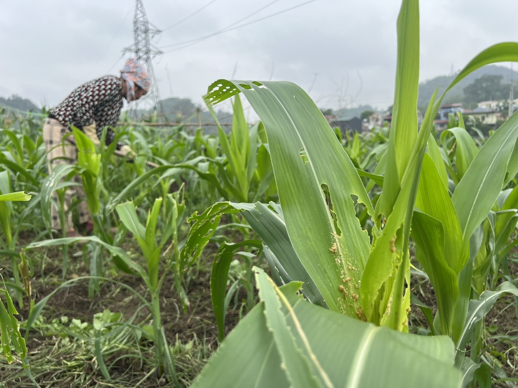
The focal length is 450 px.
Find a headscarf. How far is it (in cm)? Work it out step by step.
Pixel: (134, 77)
Edges: (132, 58), (134, 97)
Span in pixels = √((134 - 132)² + (97 - 58)²) = 39 px
Real span ≈ 26.4 cm
Distance from the camera = focal length · real span / span in pixels = 450 · 26.4 / 39 = 304.6 cm
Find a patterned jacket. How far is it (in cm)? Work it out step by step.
Pixel: (93, 106)
Edges: (48, 116), (121, 96)
Span in pixels = √((121 - 48)² + (116 - 96)²) = 76 px
Real span ≈ 47.8 cm
Distance from the camera = focal length · real span / span in pixels = 450 · 47.8 / 76 = 283.0 cm
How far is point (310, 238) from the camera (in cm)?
93.5
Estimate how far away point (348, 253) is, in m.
0.948
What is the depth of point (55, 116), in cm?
279.1
